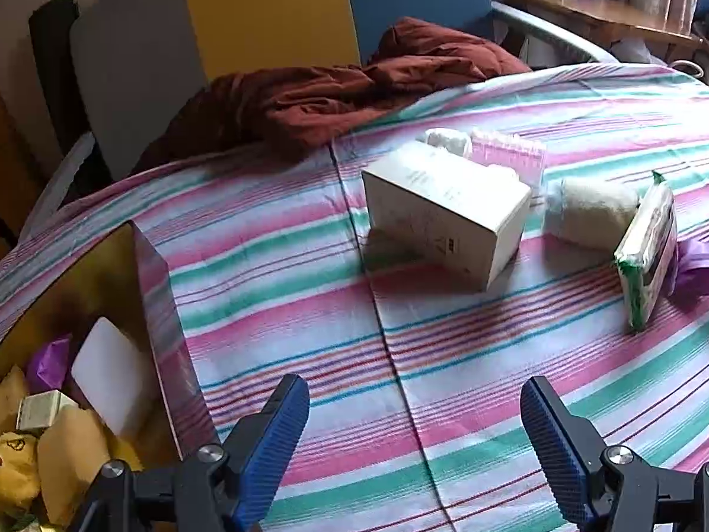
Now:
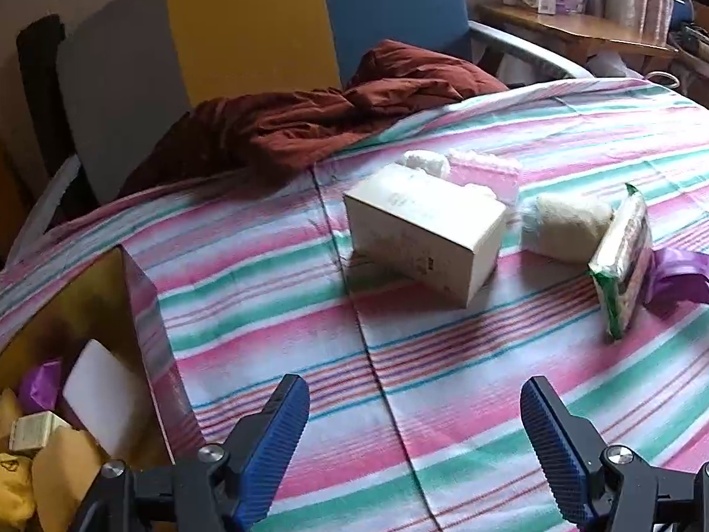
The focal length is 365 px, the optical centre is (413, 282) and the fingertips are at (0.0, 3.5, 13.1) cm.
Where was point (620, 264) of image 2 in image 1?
[645, 254]
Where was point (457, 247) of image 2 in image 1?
[479, 228]
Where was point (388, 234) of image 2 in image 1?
[407, 213]
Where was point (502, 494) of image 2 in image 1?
[516, 488]
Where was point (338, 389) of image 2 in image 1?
[351, 373]
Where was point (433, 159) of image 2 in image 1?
[455, 138]
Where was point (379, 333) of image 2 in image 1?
[396, 315]
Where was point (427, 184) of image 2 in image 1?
[449, 162]
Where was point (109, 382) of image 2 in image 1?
[117, 361]
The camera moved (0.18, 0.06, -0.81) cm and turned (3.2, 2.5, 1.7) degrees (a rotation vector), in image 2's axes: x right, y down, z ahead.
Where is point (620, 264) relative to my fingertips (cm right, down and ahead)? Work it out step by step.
Same point in image 1: (645, 254)
Lens distortion: too large to triangulate
Depth ≈ 19.3 cm
Right of the camera ≈ 12.4 cm
Down from the camera ≈ -1.1 cm
Offset = (right, down, depth) − fingertips = (12.4, -1.1, 19.3) − (0.0, 3.5, 13.1) = (12.4, -4.6, 6.2) cm
Between the fingers? no
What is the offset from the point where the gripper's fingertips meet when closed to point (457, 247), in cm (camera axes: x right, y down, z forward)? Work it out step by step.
Same point in image 1: (479, 228)
Lens distortion: small
Corrected for the turn = (479, 228) rotated by (-3.2, -2.5, -1.7) degrees = (461, 247)
Disparity in x = 461 − 457 = 4 px, too small to triangulate
Depth ≈ 20.2 cm
Right of the camera = (x − centre x) × depth ÷ focal length = (457 − 413) × 20.2 ÷ 365 = 2.4 cm
Down from the camera = (y − centre y) × depth ÷ focal length = (247 − 282) × 20.2 ÷ 365 = -1.9 cm
Offset = (right, down, depth) − fingertips = (2.4, -1.9, 20.2) − (0.0, 3.5, 13.1) = (2.4, -5.4, 7.1) cm
Between the fingers? no
